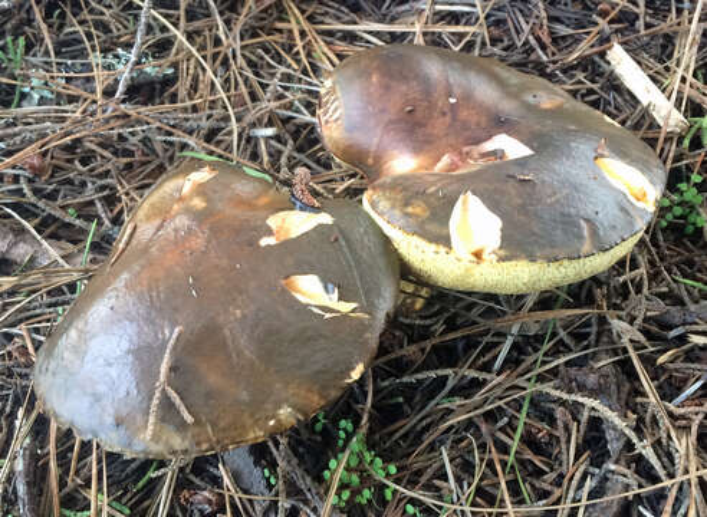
Measure longest side of the wood chip. Measure in m.
0.045 meters end to end.
I'm about to grab the olive-brown bolete cap at pixel [219, 318]. How wide is it, in m?
Best guess: 0.112 meters.
For a two-finger grasp, how wide is the small green plant at pixel [684, 206], in m?
0.020 meters
